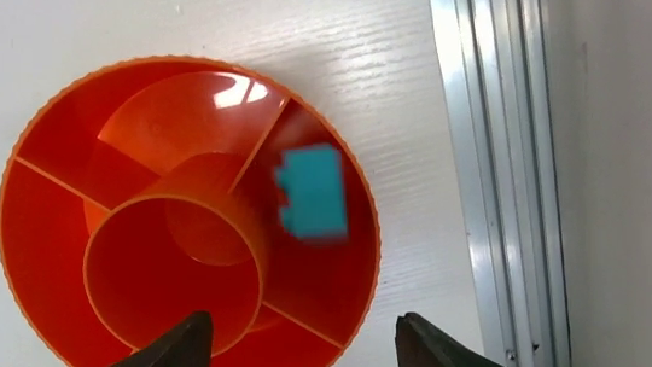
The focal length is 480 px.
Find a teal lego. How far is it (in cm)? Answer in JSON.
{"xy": [309, 176], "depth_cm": 18.1}
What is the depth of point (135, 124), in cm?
23.6
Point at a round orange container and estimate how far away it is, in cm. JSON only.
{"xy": [140, 198], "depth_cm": 15.4}
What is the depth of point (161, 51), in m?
0.247
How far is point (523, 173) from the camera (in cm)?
30.1
